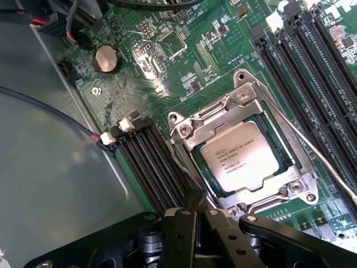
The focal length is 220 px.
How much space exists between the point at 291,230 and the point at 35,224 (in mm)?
122

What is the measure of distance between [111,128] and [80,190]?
4.8cm

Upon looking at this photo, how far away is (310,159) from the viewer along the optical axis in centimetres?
14.3

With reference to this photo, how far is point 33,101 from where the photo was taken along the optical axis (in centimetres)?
14.3

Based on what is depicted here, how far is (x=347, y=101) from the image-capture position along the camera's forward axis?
13.0cm

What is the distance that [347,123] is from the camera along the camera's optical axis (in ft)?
0.430

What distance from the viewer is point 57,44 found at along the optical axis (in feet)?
0.622

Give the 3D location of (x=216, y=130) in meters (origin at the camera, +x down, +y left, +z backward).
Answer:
(-0.004, -0.027, -0.152)

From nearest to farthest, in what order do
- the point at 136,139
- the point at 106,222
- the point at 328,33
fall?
the point at 328,33 < the point at 106,222 < the point at 136,139

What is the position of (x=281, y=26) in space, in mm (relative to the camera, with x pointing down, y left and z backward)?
(-61, -57, -121)

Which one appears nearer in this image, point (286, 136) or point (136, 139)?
point (286, 136)

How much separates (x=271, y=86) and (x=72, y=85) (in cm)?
15.7

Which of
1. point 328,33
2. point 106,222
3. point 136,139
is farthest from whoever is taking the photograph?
point 136,139

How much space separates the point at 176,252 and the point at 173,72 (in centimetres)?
12.1

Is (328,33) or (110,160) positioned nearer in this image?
(328,33)

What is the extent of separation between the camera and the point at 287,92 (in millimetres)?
138

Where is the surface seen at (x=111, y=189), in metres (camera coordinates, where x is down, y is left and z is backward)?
(0.041, 0.052, -0.169)

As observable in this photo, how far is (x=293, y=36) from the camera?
130 millimetres

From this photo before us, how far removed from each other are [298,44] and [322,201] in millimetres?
103

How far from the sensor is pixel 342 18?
126mm

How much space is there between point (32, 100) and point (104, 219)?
0.305 feet

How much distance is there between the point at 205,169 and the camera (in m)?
0.163
